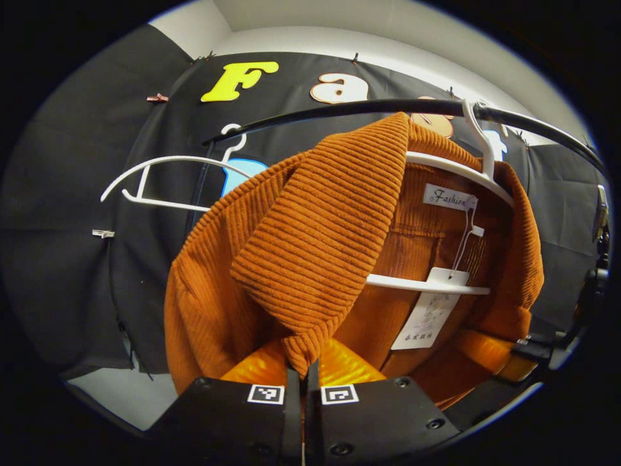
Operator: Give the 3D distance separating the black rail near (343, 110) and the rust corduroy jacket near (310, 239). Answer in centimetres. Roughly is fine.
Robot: Roughly 19cm
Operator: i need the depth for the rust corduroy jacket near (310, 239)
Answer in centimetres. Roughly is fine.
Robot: Roughly 8cm
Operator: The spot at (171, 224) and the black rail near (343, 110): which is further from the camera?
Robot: The spot at (171, 224)
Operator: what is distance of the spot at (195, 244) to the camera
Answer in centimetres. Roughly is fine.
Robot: Roughly 11cm
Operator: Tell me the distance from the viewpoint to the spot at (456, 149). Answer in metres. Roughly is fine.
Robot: Roughly 0.10m
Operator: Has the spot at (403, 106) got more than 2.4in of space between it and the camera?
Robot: Yes
